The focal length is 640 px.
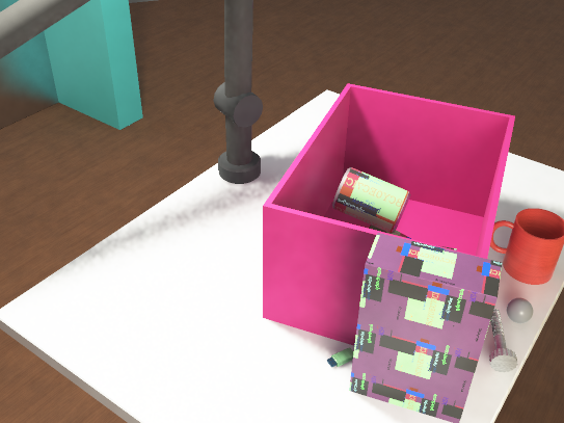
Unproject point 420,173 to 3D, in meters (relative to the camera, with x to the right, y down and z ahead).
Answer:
(0.262, -0.073, 1.213)

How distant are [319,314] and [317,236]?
0.15 meters

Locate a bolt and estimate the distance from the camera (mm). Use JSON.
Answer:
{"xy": [501, 354], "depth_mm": 914}

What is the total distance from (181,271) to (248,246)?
128 mm

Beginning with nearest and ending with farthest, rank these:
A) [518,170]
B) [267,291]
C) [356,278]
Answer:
[356,278] < [267,291] < [518,170]

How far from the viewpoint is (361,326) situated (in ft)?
2.70

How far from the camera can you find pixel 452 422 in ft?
2.84

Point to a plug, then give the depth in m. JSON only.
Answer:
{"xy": [341, 358], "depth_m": 0.941}

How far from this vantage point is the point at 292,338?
3.214 ft

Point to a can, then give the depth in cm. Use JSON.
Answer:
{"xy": [371, 200], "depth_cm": 101.3}

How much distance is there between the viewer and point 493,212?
0.87 metres

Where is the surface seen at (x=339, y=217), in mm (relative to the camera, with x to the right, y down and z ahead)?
(108, 12, 1208)

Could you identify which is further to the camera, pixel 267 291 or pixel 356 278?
pixel 267 291

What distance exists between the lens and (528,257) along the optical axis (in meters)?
1.05

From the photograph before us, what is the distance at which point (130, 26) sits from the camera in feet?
8.21

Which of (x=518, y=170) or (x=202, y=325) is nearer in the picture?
(x=202, y=325)

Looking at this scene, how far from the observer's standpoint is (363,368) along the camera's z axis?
2.846 feet

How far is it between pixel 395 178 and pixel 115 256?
53.9 cm

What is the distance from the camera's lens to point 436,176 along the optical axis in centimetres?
120.3

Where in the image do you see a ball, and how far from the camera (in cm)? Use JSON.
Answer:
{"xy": [519, 310], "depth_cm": 98.6}

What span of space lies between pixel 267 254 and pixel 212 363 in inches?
6.99
